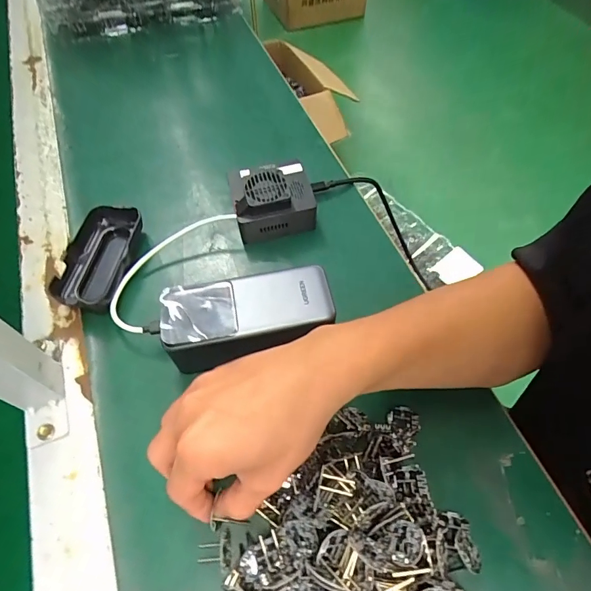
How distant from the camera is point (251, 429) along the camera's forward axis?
0.217 m

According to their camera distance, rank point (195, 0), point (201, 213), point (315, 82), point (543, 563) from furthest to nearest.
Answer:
point (315, 82) > point (195, 0) > point (201, 213) > point (543, 563)

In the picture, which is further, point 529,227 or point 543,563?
point 529,227

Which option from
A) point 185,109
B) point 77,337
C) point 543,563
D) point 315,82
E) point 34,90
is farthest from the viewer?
point 315,82

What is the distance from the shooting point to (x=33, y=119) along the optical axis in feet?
1.637

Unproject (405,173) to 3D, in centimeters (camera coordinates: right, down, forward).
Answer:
(35.5, -39.5, 132.2)

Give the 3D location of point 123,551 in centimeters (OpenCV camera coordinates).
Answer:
(-11.5, 17.1, 27.4)

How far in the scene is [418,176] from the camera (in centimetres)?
138.6

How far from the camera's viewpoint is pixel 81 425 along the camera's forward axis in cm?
31.4

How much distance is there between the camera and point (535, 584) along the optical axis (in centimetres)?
26.0

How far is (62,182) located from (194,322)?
10.57 inches

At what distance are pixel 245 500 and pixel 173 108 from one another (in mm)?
651

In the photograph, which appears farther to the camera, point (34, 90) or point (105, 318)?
point (34, 90)

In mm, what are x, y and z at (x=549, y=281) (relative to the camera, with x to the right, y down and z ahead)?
(179, -10, 289)

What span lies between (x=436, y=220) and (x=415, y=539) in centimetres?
160.2

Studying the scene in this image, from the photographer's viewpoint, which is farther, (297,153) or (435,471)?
(297,153)

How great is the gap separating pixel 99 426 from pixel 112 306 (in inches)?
3.88

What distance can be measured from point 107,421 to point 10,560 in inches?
4.76

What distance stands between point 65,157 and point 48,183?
41mm

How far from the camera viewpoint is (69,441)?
0.307 meters

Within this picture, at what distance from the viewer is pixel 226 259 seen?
40.2 centimetres

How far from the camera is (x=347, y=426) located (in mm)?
293

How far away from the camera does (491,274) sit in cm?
32.3
